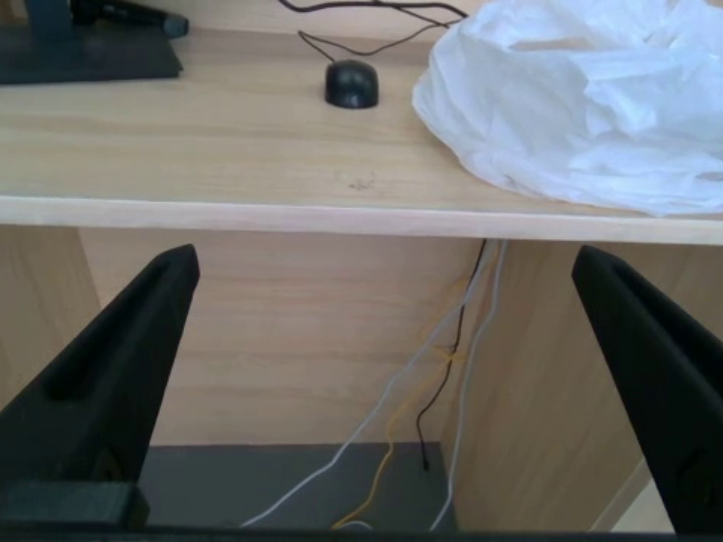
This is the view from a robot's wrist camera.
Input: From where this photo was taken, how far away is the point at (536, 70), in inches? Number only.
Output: 10.9
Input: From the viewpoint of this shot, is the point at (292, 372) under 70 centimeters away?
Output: no
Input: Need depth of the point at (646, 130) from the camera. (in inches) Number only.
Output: 10.7
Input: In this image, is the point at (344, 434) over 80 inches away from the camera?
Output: no
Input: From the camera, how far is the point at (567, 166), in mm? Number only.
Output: 312
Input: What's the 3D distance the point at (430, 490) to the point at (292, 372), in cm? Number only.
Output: 44.6
